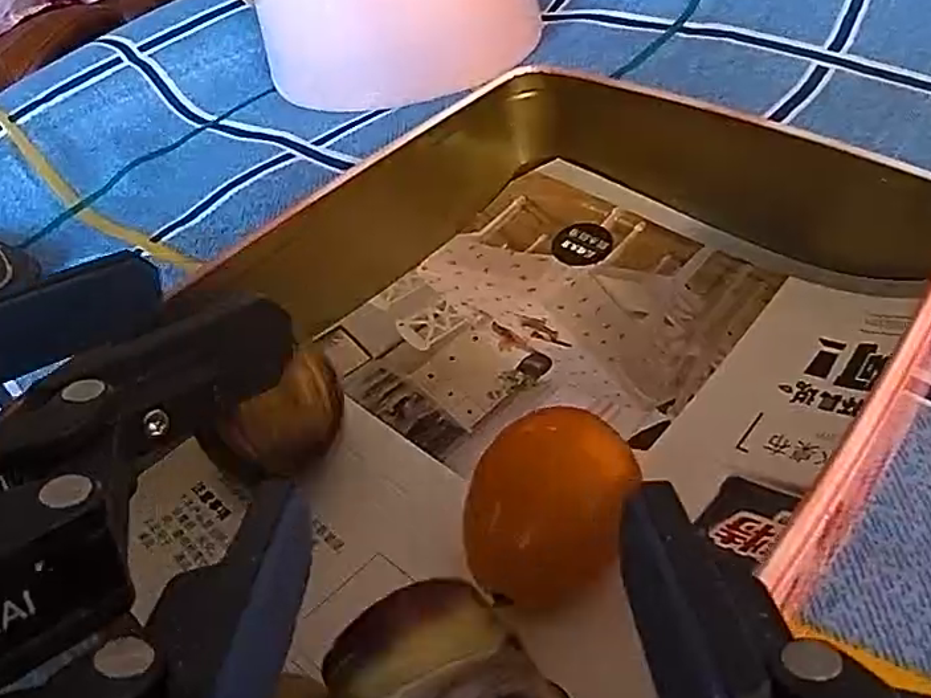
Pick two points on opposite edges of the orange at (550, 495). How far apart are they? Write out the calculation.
Real size ≈ 4.0 cm
Endpoints: (516, 602), (578, 408)
Apparent size = √((578 - 516)² + (602 - 408)²) = 204 px
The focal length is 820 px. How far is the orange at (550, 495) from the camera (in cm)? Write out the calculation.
Distance = focal length × real size / apparent size = 820 × 4.0 / 204 = 16.1 cm
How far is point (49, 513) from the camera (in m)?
0.083
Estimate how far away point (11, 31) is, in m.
1.801
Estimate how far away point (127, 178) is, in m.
0.345
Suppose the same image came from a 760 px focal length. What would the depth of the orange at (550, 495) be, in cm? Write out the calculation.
Distance = focal length × real size / apparent size = 760 × 4.0 / 204 = 14.9 cm
